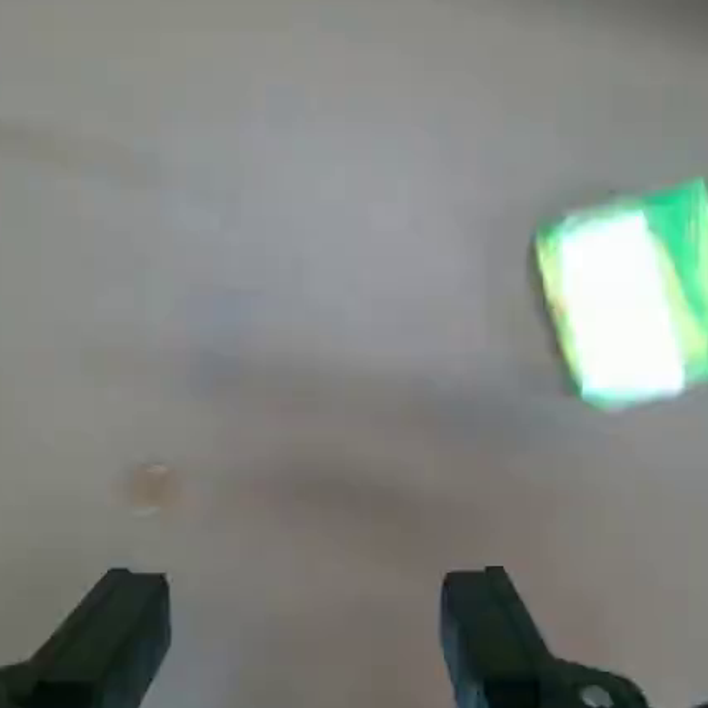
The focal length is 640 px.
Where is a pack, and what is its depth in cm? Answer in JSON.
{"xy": [637, 292], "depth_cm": 41.4}
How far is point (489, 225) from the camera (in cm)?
46.0
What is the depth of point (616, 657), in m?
0.503
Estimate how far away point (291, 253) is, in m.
0.461
